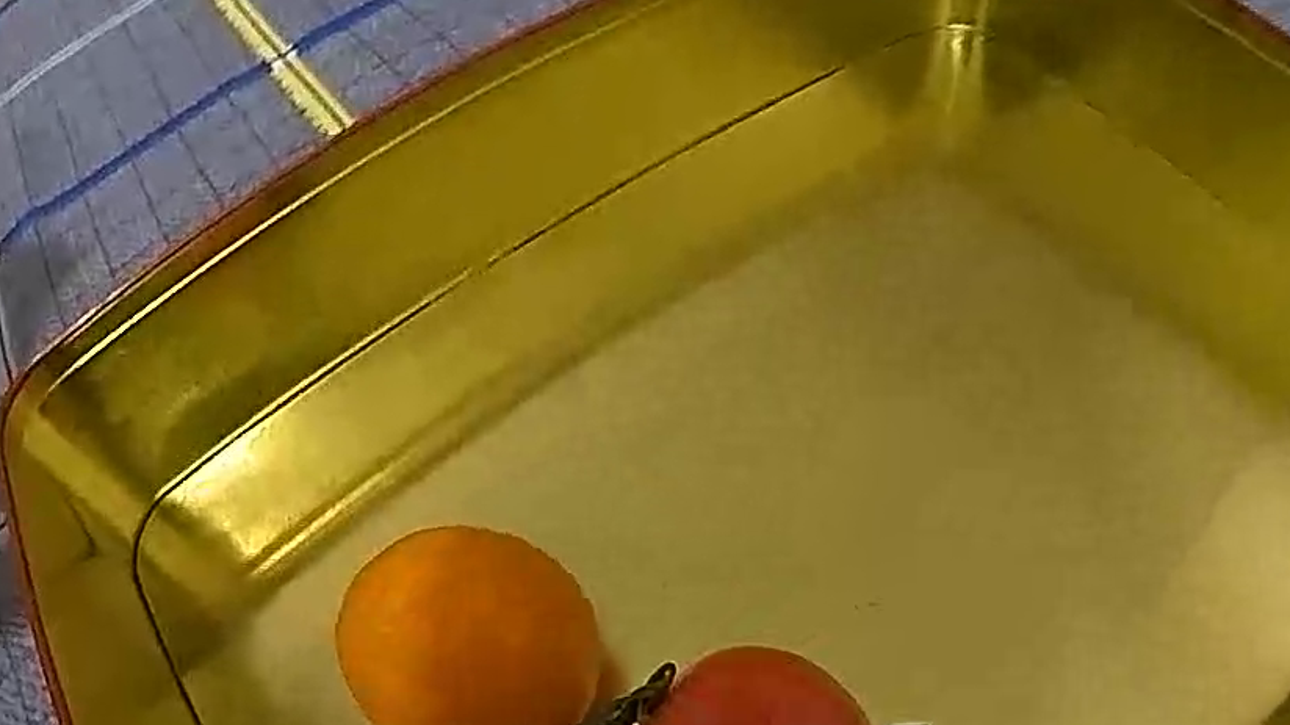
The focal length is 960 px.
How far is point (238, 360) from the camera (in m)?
0.154
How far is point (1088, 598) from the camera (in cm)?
15.4
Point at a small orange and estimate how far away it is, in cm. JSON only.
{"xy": [464, 630], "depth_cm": 12.1}
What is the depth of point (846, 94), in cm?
21.0
